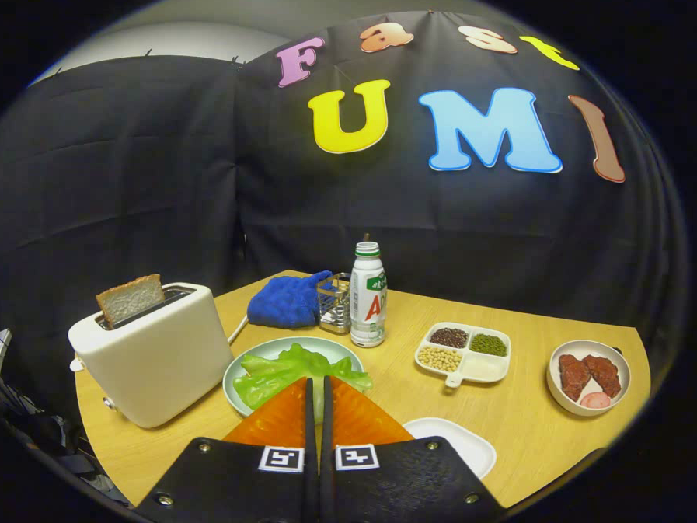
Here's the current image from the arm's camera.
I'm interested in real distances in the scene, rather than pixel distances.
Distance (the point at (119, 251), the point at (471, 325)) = 1065 millimetres
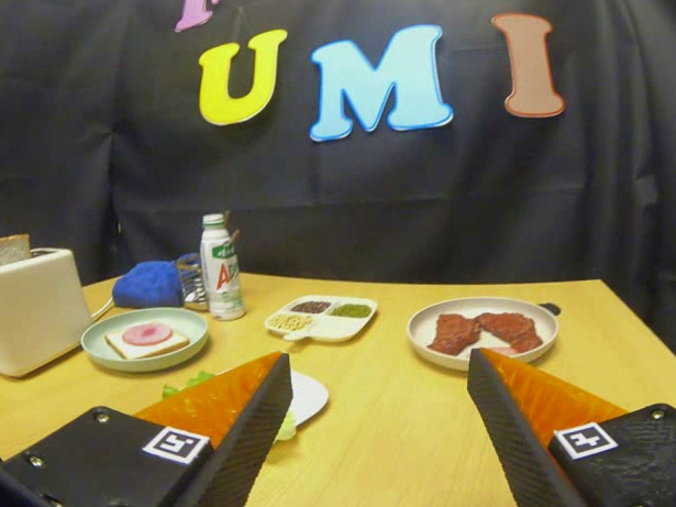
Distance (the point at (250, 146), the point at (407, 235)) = 441 millimetres
